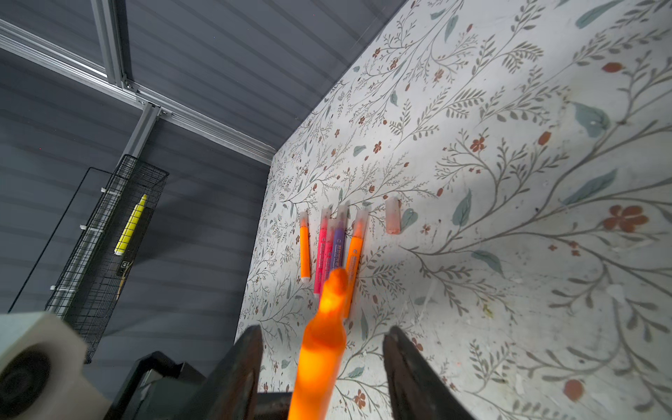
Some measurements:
> In this picture, how far from the camera is the spot at pixel (351, 382)? Use centimeters. Round it.
26 cm
> Estimate, in the real 3D scene, the distance from the spot at pixel (396, 360) to the spot at pixel (511, 276). Use centimeters. Round it.
14 cm
> Does the spot at pixel (580, 41) or the spot at pixel (593, 394) sit farther from the camera?
The spot at pixel (580, 41)
> how far is the spot at pixel (351, 382) from the spot at pixel (552, 289) in real life
Use centimeters. Round it.
21 cm
> Need depth of the spot at pixel (109, 23) from the camera. Use centimeters. Round it.
50 cm
> Find the real distance, not the image one, between the spot at pixel (109, 23) and the spot at pixel (580, 41). Use centimeters. Round it.
76 cm
